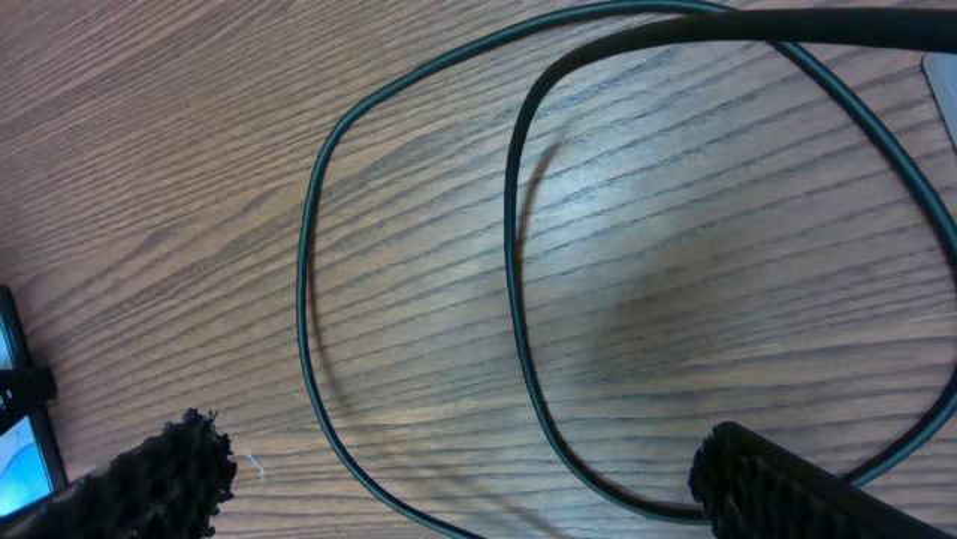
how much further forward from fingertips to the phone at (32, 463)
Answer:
0.148 metres
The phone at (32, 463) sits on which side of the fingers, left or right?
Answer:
left
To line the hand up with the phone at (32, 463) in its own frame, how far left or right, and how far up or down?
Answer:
left by 0.276 metres, down by 0.164 metres
